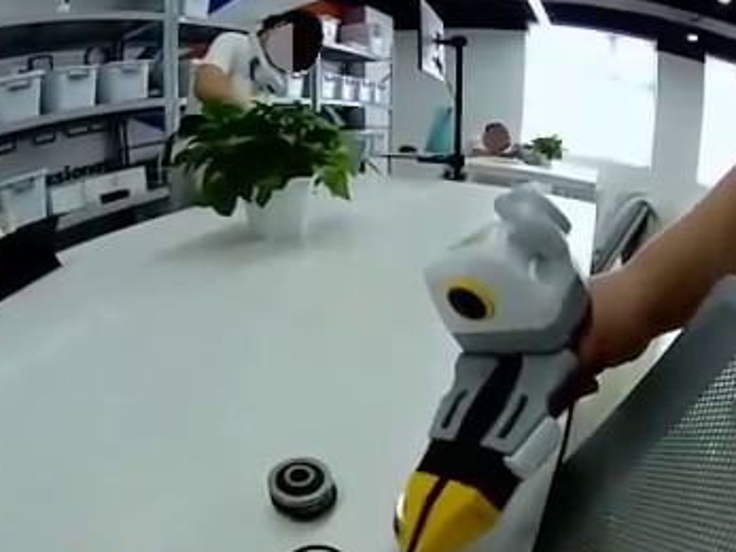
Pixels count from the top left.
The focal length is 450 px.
**Which object, the spot at column 71, row 158 or the spot at column 586, row 58, has more distance to the camera?**
The spot at column 586, row 58.

**Based on this photo, what's the distance between the spot at column 71, row 158 and the spot at column 60, row 277 (cm)? A rough figure will do.**
212 cm.

**Depth estimate for the spot at column 707, row 302, please. In cm, please. A rough figure will do.**
22 cm.

